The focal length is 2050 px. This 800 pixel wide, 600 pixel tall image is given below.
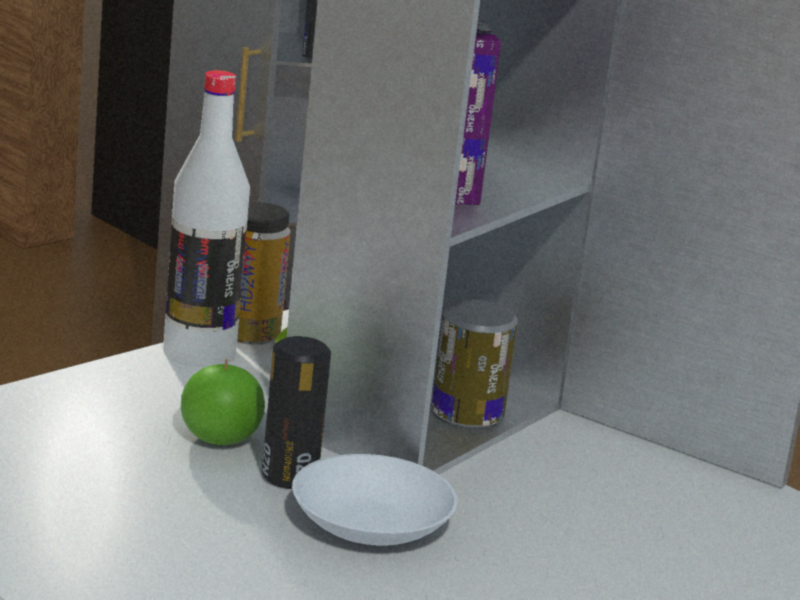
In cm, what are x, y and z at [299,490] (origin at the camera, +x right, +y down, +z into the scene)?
(-9.0, 17.0, 183.0)

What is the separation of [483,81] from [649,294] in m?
0.29

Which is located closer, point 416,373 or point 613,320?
point 416,373

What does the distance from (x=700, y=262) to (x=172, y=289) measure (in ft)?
1.76

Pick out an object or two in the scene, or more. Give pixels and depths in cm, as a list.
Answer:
- jar (264,273): 214.1 cm
- bottle (208,238): 205.7 cm

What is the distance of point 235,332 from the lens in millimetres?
2125

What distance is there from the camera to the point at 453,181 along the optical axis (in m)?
1.80

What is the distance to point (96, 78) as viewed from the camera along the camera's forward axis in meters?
5.50

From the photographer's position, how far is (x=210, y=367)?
1.94 metres

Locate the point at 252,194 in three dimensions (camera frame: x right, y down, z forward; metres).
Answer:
(-0.253, -0.181, 3.523)

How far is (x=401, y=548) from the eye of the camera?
1.81 m

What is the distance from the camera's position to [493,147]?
2070 millimetres

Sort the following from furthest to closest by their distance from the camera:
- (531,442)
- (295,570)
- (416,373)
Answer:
(531,442) > (416,373) > (295,570)

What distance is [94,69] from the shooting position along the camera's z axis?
5.57 meters

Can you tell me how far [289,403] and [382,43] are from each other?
333 mm

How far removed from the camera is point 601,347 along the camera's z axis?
6.758 ft

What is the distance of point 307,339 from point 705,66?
45.0 cm

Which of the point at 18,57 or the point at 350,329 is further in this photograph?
the point at 18,57
